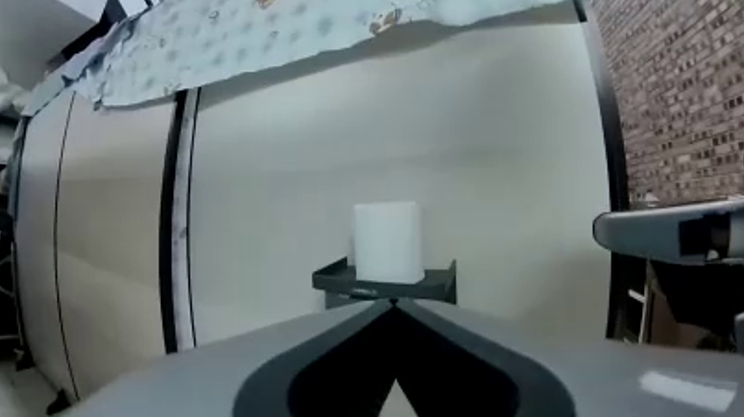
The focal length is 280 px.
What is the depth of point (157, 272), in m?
0.568
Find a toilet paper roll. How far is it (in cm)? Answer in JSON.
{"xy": [388, 229], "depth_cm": 33.9}
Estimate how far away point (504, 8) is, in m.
0.380
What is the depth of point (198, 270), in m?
0.597
